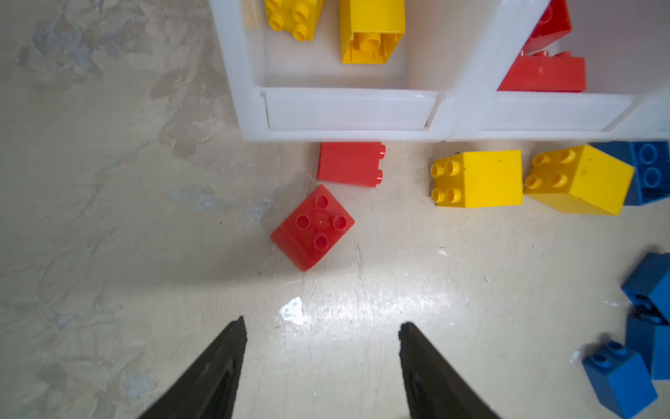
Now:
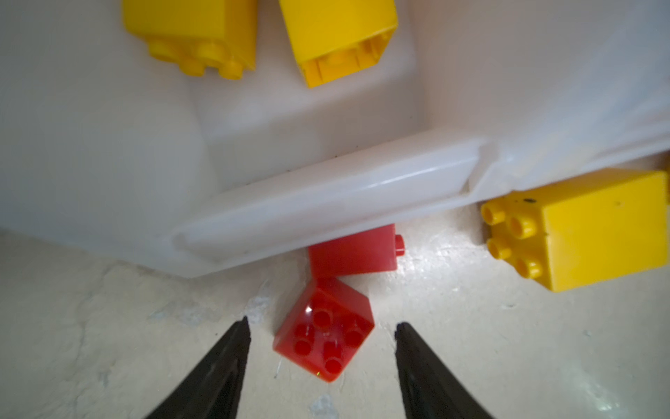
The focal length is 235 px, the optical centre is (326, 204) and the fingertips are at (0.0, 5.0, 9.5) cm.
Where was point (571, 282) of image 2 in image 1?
[476, 203]
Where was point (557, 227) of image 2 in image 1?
[469, 166]
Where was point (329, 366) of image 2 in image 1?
[318, 243]
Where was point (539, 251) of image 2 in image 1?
[460, 181]
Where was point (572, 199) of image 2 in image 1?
[477, 152]
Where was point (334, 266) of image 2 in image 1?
[335, 174]
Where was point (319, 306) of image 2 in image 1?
[322, 193]
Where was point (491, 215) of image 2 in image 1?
[436, 170]
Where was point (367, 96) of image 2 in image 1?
[374, 81]
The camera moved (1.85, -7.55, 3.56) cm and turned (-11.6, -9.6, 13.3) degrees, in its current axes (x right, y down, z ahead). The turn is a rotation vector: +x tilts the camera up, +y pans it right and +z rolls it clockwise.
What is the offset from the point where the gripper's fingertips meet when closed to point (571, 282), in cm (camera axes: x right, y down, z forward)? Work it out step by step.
Match in image 1: (476, 203)
Lens distortion: small
With the camera's turn undone = (476, 203) rotated by (11.6, 9.6, -13.3) degrees = (535, 105)
Disparity in y = 105 - 282 = -177 px
Pixels from centre = 105 - 204 = -99 px
Depth = (focal length * move down - pixels from centre * move ahead) / disparity = (235 * (-7.55) - (-99) * 3.56) / (-177) = (-1774.25 - (-352.44)) / (-177) = -1421.81 / (-177) = 8.0 cm
Right of the camera ≈ 8.4 cm
Down from the camera ≈ 2.5 cm
From the fingertips = (right, down, depth) - fingertips = (8.4, 2.5, 8.0) - (0.0, 5.0, 9.5) = (8.4, -2.5, -1.5) cm
Would closing now pinch that exact spot? no
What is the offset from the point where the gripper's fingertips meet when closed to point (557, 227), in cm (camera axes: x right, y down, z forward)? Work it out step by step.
Match in image 1: (469, 166)
Lens distortion: small
With the camera's turn undone = (469, 166) rotated by (11.6, 9.6, -13.3) degrees = (522, 61)
Disparity in y = 61 - 227 = -166 px
Pixels from centre = 61 - 204 = -143 px
Depth = (focal length * move down - pixels from centre * move ahead) / disparity = (235 * (-7.55) - (-143) * 3.56) / (-166) = (-1774.25 - (-509.08)) / (-166) = -1265.17 / (-166) = 7.6 cm
Right of the camera = (x - centre x) * depth / focal length = (557 - 326) * 7.6 / 235 = 7.5 cm
Down from the camera = (y - centre y) * depth / focal length = (227 - 204) * 7.6 / 235 = 0.7 cm
From the fingertips = (right, down, depth) - fingertips = (7.5, 0.7, 7.6) - (0.0, 5.0, 9.5) = (7.5, -4.3, -1.9) cm
Would closing now pinch that exact spot? no
